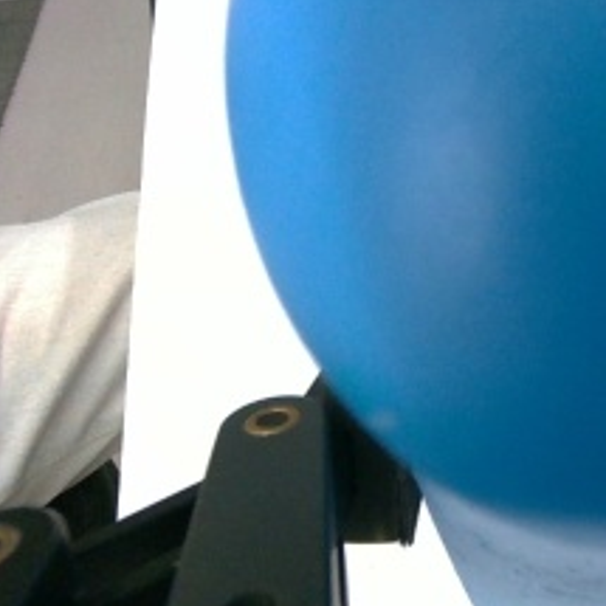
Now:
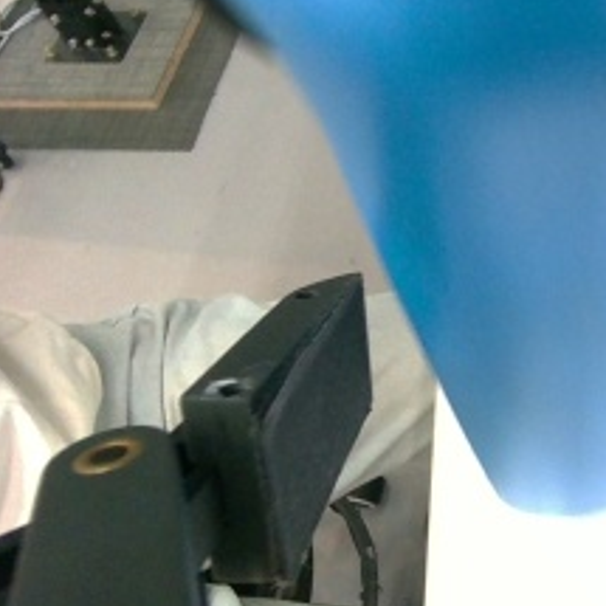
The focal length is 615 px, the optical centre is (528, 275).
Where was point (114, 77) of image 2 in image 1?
out of view
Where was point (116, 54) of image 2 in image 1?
out of view
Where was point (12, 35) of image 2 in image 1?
out of view
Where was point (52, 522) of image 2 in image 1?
on the gripper
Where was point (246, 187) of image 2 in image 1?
[56, 212]
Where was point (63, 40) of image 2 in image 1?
out of view
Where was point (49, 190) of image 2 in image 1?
out of view
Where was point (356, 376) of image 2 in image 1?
on the gripper
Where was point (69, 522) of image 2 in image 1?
on the gripper
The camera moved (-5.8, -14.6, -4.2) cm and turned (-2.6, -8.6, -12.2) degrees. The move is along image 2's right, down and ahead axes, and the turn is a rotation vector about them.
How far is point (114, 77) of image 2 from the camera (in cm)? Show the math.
Same point in image 1: out of view, so can't triangulate
Depth ≈ 136.8 cm
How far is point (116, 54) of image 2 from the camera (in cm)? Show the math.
Same point in image 1: out of view, so can't triangulate
Depth ≈ 138.9 cm
